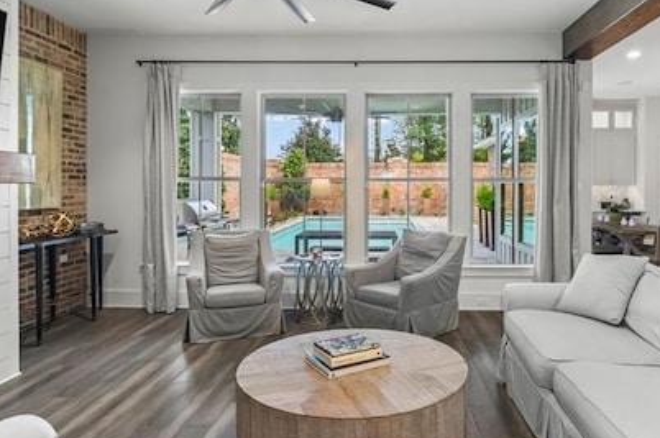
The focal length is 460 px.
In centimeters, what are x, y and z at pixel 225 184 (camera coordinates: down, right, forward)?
(-41, -115, 541)

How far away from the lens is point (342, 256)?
511 cm

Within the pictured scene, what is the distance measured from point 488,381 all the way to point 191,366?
7.05 ft

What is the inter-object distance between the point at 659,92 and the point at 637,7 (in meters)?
5.40

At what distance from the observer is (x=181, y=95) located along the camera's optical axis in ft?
17.4

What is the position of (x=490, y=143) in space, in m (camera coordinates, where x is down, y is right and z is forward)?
(-0.86, 1.84, 5.07)

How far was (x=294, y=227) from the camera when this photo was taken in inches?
212

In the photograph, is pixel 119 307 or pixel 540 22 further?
pixel 119 307

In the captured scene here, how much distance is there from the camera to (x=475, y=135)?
5.03 m

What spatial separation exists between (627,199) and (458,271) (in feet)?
19.1

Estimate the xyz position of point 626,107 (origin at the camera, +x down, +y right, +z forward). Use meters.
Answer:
(-2.07, 5.52, 7.93)

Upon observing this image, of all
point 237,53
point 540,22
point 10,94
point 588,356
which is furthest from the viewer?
point 237,53

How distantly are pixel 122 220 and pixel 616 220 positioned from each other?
21.9ft

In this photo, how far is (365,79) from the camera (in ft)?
16.3

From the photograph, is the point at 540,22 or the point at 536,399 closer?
the point at 536,399

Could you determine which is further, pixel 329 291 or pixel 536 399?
pixel 329 291

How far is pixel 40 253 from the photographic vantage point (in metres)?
4.19

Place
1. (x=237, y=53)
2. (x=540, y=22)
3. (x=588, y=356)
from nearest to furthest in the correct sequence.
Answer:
(x=588, y=356) < (x=540, y=22) < (x=237, y=53)

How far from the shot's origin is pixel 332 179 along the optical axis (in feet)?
17.1

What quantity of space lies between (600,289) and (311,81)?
351 centimetres

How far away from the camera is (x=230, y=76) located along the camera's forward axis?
201 inches

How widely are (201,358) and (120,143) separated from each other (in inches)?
107

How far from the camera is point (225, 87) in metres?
5.14
